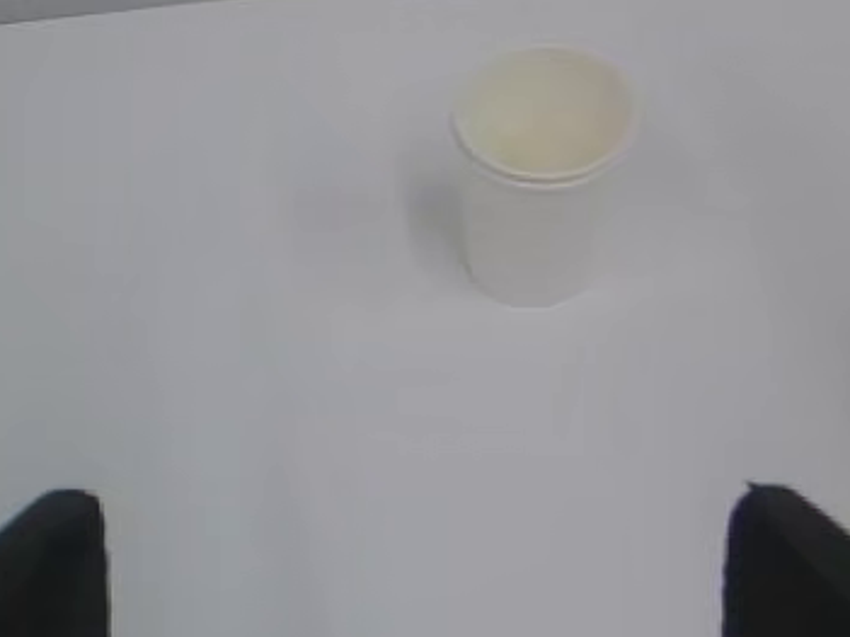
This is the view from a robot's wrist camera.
**Question:** How far does the arm still need to advance before the fingertips are even with the cup at (x=543, y=175)?
**Answer:** About 30.3 centimetres.

**Question:** Is the gripper pointing at the cup at (x=543, y=175) tightly enough, meaning within 3.1 centimetres? (yes/no)
**Answer:** no

